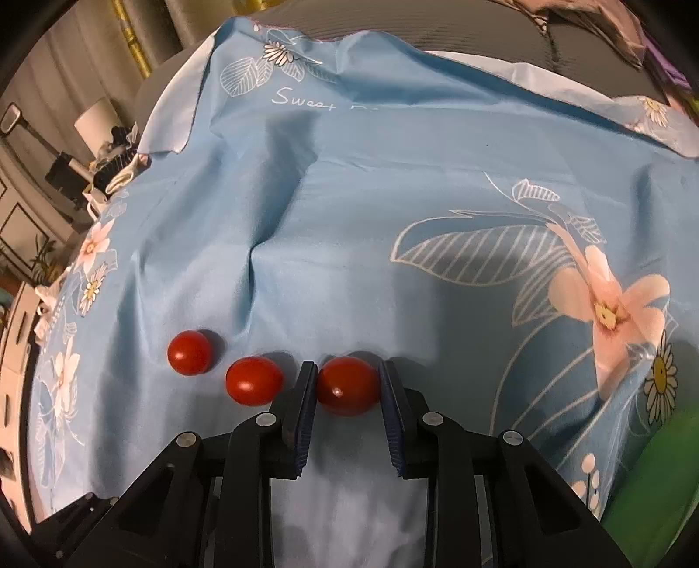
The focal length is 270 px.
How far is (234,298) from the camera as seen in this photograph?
0.481 feet

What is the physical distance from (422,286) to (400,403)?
57 mm

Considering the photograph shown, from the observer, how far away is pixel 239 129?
220 millimetres

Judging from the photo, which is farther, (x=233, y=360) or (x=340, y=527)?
(x=233, y=360)

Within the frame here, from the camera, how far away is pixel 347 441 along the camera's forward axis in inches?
4.45

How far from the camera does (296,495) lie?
4.06 inches

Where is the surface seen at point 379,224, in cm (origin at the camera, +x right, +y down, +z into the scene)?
(1.7, -4.1, 14.2)

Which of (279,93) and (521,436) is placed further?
(279,93)

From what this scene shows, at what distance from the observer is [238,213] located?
0.505ft

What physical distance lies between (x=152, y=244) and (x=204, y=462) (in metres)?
0.182

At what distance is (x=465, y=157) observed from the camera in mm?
194

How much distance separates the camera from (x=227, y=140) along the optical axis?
0.765 ft

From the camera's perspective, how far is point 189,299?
0.146 m

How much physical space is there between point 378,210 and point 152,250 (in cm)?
17.3

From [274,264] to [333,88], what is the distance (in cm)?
29.9

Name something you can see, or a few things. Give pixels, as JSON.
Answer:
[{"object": "white lamp", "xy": [94, 119]}]

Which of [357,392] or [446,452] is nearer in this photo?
[446,452]

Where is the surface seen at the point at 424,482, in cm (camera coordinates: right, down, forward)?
(3.4, 8.1, 9.6)
